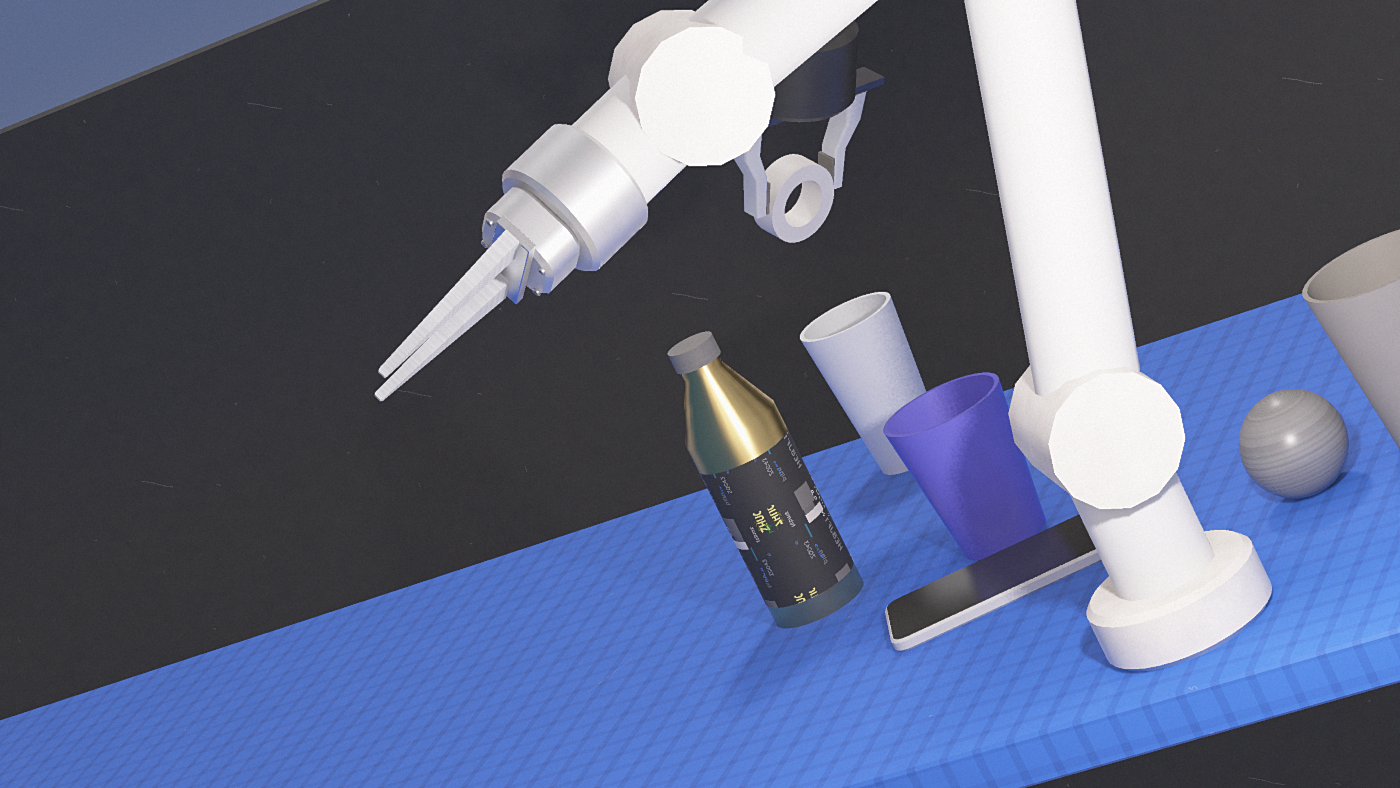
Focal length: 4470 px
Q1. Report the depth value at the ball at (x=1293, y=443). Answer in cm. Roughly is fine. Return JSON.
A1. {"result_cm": 254}

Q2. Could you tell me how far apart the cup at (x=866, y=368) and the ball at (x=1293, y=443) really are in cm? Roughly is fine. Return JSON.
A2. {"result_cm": 45}

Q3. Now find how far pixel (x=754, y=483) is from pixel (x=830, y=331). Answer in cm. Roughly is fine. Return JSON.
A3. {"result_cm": 26}

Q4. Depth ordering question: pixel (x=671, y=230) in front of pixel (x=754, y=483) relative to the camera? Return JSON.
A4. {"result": false}

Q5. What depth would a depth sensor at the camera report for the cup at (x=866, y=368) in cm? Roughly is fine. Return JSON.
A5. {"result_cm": 293}

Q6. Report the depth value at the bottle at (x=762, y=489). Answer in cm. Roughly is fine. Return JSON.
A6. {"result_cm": 274}

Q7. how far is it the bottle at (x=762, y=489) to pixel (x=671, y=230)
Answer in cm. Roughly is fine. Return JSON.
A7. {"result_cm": 69}

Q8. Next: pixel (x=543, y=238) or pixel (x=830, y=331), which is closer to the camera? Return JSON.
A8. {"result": "pixel (x=543, y=238)"}

